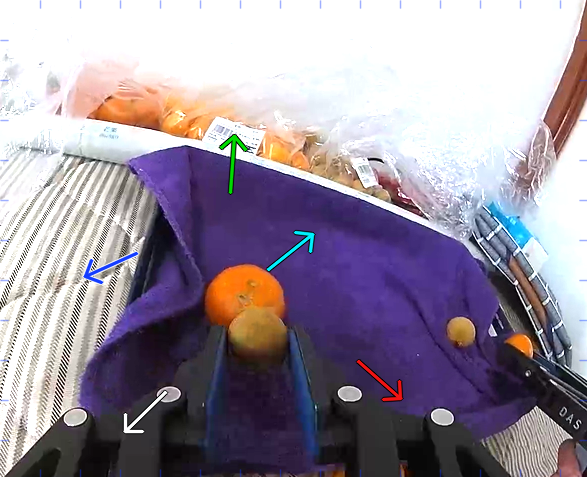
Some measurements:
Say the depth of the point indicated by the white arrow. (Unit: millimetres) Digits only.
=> 54
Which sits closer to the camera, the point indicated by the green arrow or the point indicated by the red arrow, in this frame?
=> point indicated by the red arrow
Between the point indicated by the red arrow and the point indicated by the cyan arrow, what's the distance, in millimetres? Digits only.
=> 147
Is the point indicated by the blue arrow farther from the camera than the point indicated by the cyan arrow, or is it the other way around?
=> point indicated by the cyan arrow
